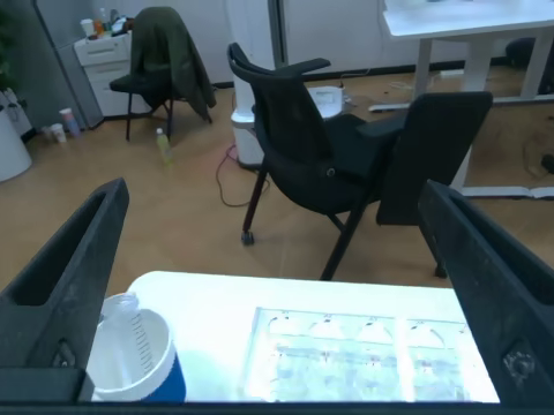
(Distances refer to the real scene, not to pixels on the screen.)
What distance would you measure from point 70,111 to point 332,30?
209.0cm

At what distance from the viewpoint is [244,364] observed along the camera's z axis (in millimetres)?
362

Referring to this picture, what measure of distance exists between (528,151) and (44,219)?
247.9cm

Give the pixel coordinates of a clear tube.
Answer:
(119, 309)

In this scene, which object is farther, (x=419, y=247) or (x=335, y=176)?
(x=419, y=247)

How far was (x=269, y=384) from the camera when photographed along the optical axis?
0.341 m

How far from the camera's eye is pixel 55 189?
214.8 cm

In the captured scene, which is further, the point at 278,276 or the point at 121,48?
the point at 121,48

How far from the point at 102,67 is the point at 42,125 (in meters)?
0.690

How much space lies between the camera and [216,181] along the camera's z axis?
2004 mm

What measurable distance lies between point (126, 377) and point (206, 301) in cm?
14.8

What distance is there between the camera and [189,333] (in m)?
0.399

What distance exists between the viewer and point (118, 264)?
5.114 ft

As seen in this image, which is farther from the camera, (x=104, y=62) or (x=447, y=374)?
(x=104, y=62)

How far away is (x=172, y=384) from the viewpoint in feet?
1.006

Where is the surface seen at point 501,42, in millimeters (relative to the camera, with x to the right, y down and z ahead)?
(1596, -1184, 2778)

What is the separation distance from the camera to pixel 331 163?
0.907 metres

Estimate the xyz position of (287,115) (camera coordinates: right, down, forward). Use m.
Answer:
(0.028, -0.246, 1.005)
